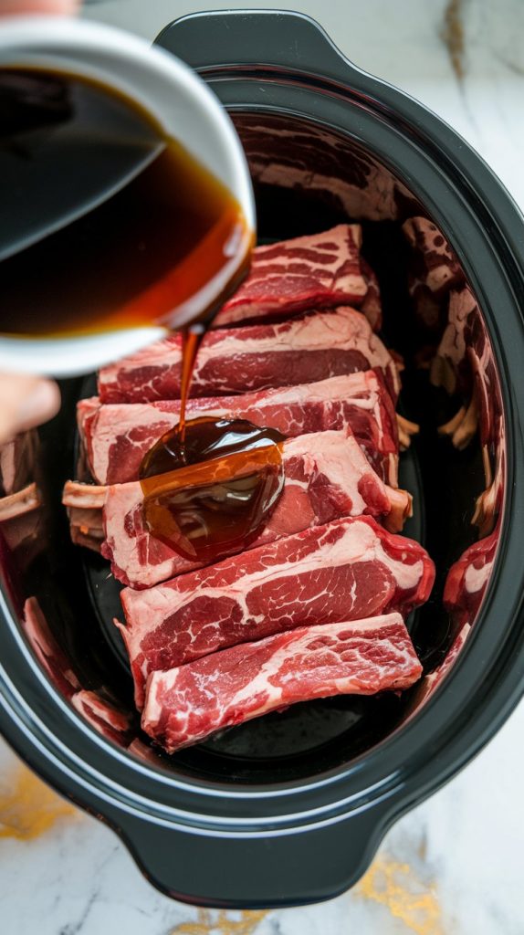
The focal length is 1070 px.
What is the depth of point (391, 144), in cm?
50.2
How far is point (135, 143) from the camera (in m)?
0.423
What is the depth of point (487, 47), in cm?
65.1
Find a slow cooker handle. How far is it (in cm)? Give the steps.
Position in the image: (256, 862)
Endpoints: (138, 864), (372, 858)
Size in pixels = √((372 - 138)² + (864 - 858)²) = 234 px
Actual size ≈ 9.6 cm
Depth = focal length × actual size / size in pixels = 1070 × 9.6 / 234 = 43.9 cm
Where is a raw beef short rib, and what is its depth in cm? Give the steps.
Position in the image: (298, 508)
Endpoints: (85, 533), (404, 491)
Size in pixels = √((404 - 85)² + (533 - 491)²) = 322 px
Actual size ≈ 16.4 cm
Depth = focal length × actual size / size in pixels = 1070 × 16.4 / 322 = 54.5 cm
